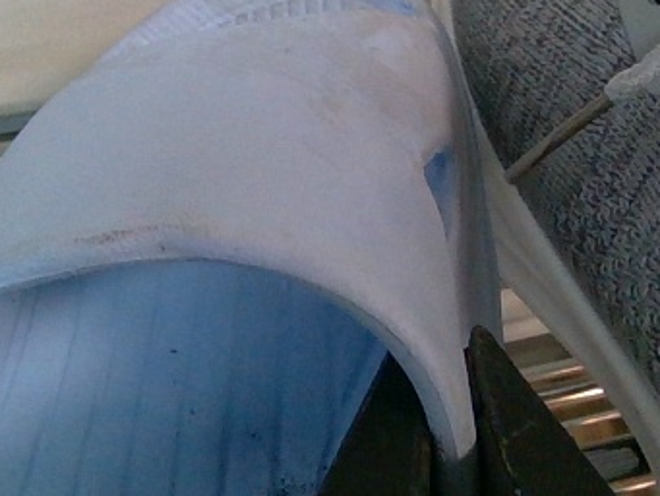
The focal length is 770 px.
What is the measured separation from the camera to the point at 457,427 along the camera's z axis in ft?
0.25

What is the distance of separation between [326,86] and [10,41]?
158 mm

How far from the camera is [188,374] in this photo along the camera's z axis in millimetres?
142

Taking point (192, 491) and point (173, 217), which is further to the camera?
point (192, 491)

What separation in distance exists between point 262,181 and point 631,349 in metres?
0.08

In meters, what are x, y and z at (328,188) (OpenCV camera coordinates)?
(0.000, -0.006, 0.083)

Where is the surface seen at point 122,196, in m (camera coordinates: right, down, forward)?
(-0.020, -0.005, 0.077)

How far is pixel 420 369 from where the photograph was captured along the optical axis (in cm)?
7.7

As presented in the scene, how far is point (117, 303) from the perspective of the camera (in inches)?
5.57

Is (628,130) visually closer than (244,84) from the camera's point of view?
No

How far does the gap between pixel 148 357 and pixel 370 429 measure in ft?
0.24

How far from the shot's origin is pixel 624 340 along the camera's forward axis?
0.426 ft

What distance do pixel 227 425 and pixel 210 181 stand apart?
7.2 cm

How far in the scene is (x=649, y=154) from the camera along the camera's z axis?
0.382 ft

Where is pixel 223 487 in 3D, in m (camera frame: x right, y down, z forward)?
(-0.018, 0.040, 0.134)

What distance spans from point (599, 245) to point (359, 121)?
0.170 ft

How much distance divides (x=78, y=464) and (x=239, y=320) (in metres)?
0.04

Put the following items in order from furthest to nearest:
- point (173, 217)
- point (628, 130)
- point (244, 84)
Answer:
1. point (628, 130)
2. point (244, 84)
3. point (173, 217)

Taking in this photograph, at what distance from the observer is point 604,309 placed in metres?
0.13

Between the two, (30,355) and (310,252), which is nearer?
(310,252)

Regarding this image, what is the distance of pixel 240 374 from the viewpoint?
143 millimetres

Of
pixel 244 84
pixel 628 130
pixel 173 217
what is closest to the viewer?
pixel 173 217

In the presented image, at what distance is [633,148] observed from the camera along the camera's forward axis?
119mm
